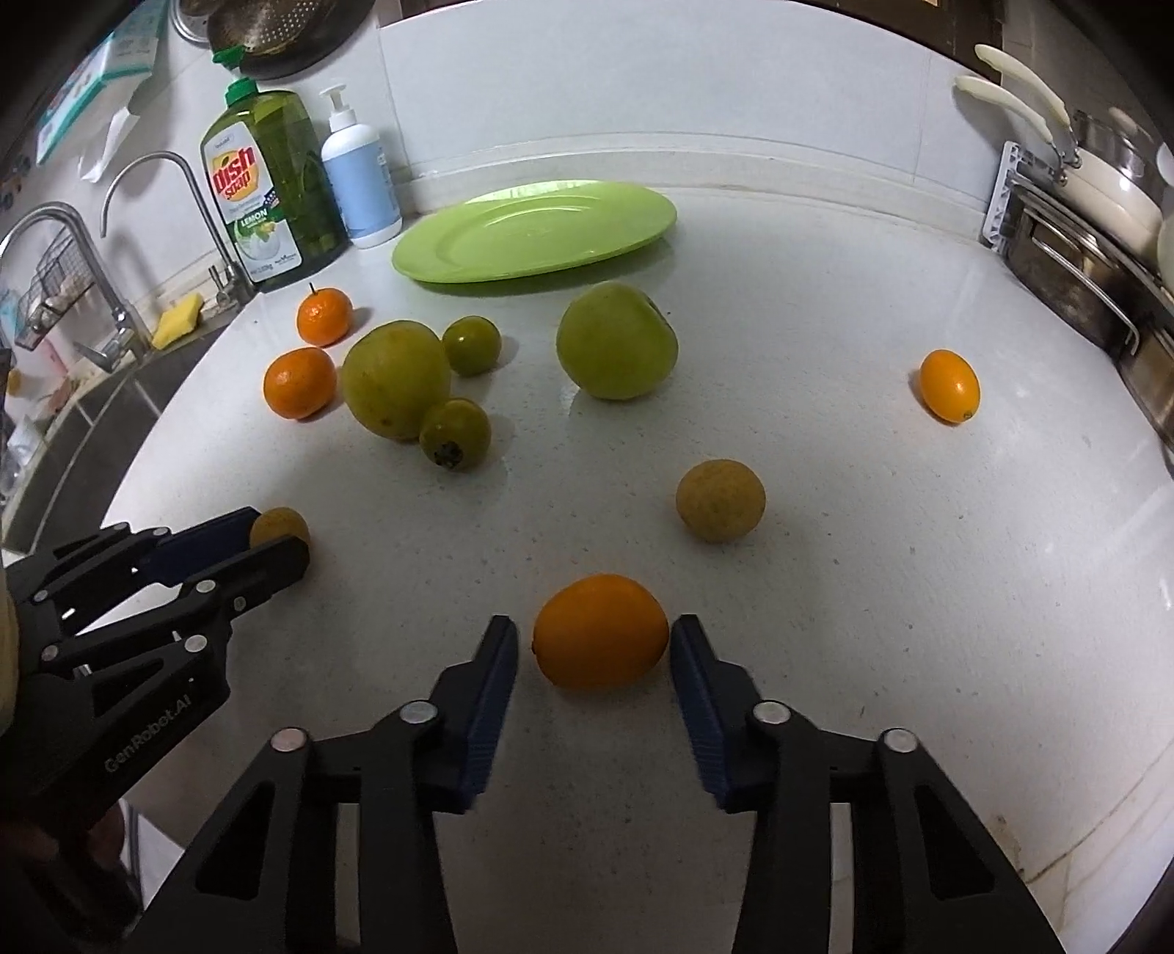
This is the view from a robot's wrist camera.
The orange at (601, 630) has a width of 0.03m.
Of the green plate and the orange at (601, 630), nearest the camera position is the orange.
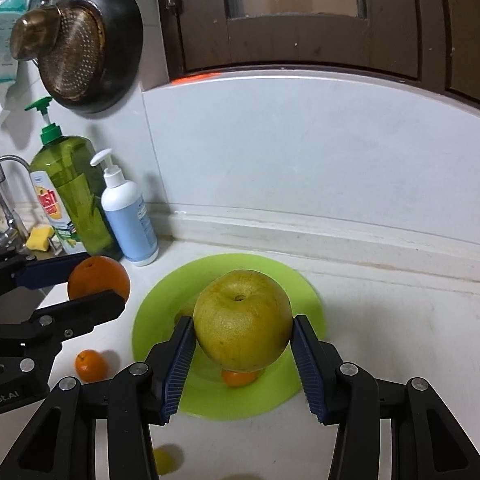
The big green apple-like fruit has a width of 0.05m.
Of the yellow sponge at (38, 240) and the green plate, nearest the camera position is the green plate.
